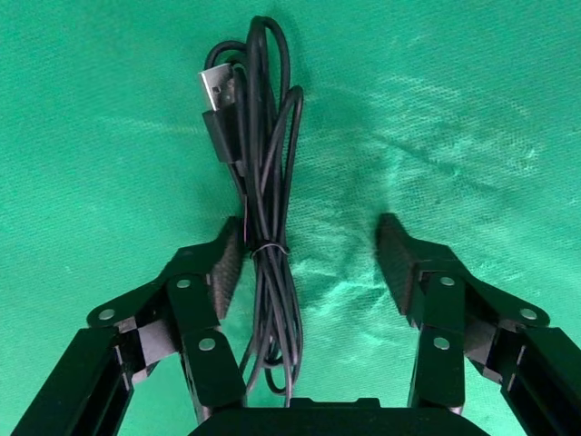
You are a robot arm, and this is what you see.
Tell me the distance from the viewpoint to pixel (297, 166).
14.9 centimetres

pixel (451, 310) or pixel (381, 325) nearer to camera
pixel (451, 310)

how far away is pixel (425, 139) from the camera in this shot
14.7 centimetres

